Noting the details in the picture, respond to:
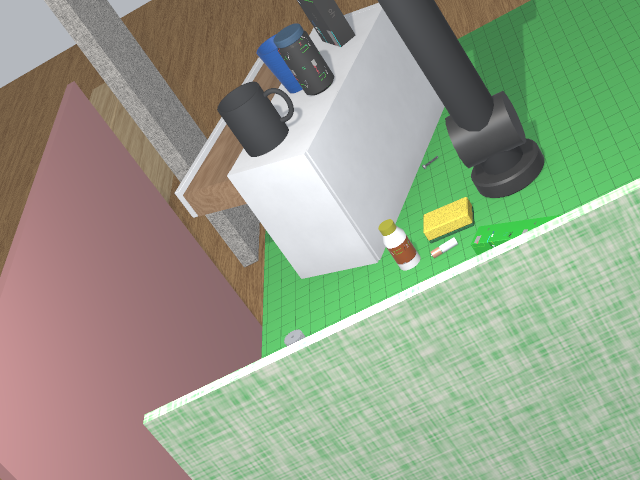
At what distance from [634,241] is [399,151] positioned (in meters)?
0.884

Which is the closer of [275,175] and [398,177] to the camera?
[275,175]

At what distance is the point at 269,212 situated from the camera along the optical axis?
7.461 feet

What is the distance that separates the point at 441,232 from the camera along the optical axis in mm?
2209

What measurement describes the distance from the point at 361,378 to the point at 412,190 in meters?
0.779

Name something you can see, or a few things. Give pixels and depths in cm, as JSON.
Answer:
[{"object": "jar", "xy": [303, 59], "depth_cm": 226.0}, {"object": "bottle", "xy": [399, 245], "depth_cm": 217.2}]

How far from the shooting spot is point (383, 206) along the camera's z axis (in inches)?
91.35

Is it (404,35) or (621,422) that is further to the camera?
(404,35)

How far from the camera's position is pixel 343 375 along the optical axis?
5.538 ft

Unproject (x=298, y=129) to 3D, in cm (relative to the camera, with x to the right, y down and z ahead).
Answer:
(-3.9, -20.1, 223.5)

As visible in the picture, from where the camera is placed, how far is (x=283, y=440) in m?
1.750

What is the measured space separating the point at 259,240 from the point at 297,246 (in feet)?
5.394

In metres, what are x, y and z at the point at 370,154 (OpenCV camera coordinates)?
(0.095, -0.162, 2.317)

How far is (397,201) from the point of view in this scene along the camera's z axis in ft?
7.761

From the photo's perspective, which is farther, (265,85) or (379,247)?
(265,85)

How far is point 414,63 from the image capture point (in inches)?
99.41

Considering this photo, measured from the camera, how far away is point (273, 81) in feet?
8.722

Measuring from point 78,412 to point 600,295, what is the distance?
101.4 centimetres
